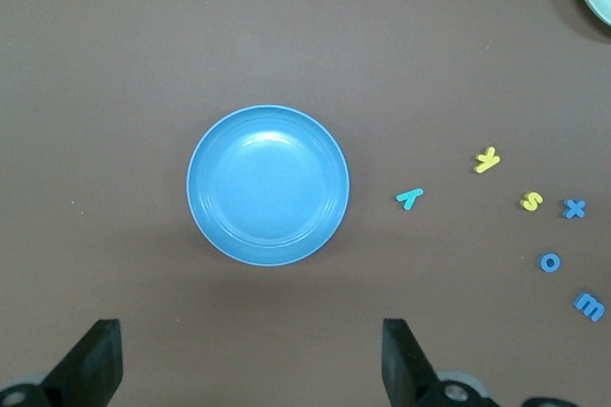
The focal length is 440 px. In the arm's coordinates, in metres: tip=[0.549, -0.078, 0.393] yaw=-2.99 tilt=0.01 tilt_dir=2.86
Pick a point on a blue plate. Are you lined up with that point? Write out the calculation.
Blue plate: pixel (268, 172)
Going straight down, the gripper lands at: (271, 181)
Error right in the picture ≈ -0.003 m
Error up in the picture ≈ 0.013 m
Picture right, in the arm's axes = (cos(yaw), sin(yaw)) = (cos(-2.99), sin(-2.99)) = (-0.989, -0.151)
Picture up, in the arm's axes = (-sin(yaw), cos(yaw)) = (0.151, -0.989)
Move = error right · picture right + error up · picture up = -0.003 · (-0.989, -0.151) + 0.013 · (0.151, -0.989) = (0.005, -0.012) m
Target = tip + move = (0.549, -0.078) + (0.005, -0.012) = (0.554, -0.090) m
Length of the move = √(0.005² + (-0.012)²) = 0.013 m
Lined up (within 0.02 m)? 0.013 < 0.02, so yes
